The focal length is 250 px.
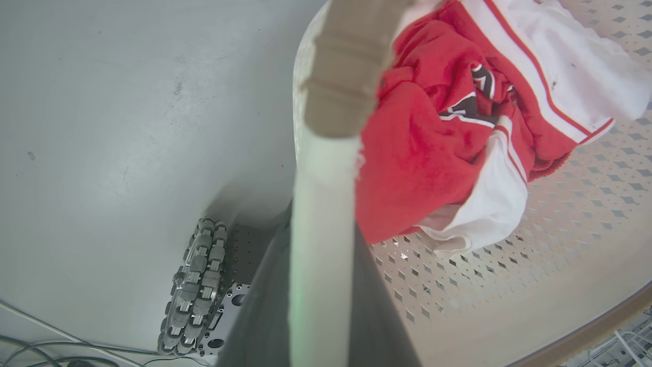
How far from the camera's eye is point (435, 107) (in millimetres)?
183

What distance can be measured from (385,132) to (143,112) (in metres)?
0.386

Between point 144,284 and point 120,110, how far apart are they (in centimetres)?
35.3

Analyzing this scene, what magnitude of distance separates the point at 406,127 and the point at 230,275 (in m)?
0.338

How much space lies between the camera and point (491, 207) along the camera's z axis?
204 mm

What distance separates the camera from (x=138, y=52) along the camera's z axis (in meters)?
0.343

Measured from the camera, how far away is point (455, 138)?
18.2 cm

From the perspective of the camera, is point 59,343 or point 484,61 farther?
point 59,343

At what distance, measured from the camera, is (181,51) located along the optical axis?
35.1cm

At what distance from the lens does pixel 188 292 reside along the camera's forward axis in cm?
35.3

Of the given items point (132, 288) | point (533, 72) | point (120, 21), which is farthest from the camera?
point (132, 288)

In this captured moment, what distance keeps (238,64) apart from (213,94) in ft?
0.197

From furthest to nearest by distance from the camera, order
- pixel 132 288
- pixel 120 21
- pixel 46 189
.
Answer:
pixel 132 288
pixel 46 189
pixel 120 21

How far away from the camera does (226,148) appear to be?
16.86 inches

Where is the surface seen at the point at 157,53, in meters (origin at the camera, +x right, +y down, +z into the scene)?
(-0.238, -0.174, 0.347)

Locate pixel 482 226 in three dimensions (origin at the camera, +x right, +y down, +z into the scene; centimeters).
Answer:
(13.4, 4.3, 20.9)

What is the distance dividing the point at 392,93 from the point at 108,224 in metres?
0.527

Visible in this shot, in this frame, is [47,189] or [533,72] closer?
[533,72]

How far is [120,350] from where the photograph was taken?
0.569m

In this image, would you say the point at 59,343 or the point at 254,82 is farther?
the point at 59,343

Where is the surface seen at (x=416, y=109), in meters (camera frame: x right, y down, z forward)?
(0.064, -0.046, 0.174)

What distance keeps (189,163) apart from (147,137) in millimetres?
73

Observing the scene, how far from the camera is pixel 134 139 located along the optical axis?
39.0 centimetres
